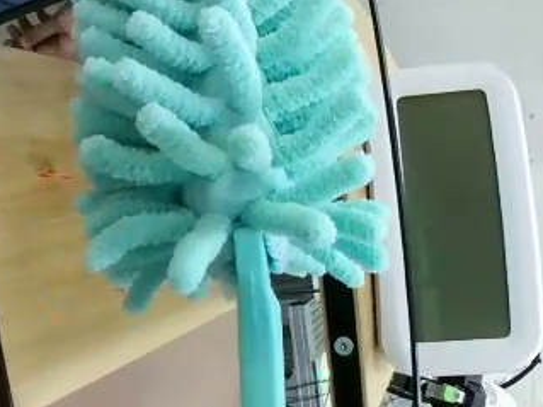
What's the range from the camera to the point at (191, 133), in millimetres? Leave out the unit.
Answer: 126
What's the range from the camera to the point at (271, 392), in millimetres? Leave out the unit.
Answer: 129
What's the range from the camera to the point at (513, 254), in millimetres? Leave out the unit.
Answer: 244
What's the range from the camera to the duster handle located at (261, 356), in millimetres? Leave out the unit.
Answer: 131
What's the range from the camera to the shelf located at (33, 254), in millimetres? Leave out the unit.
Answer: 317
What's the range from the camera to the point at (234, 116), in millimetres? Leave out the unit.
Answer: 131
